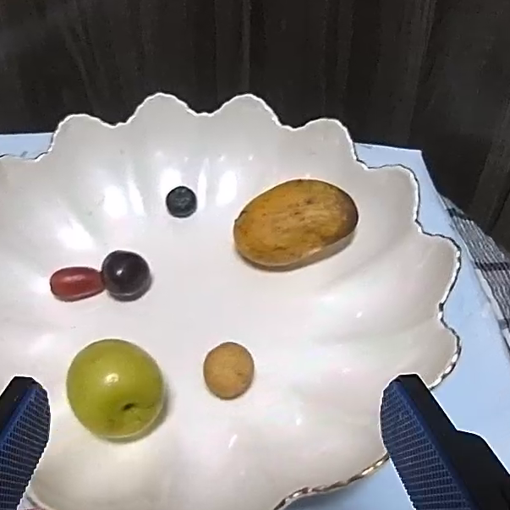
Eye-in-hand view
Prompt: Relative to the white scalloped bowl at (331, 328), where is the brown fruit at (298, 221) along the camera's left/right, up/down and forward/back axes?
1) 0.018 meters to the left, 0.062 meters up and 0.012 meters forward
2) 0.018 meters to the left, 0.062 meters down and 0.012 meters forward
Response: 1

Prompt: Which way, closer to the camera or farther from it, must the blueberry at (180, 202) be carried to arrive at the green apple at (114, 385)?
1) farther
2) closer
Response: 2

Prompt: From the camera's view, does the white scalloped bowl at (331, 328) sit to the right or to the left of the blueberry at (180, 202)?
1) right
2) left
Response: 1

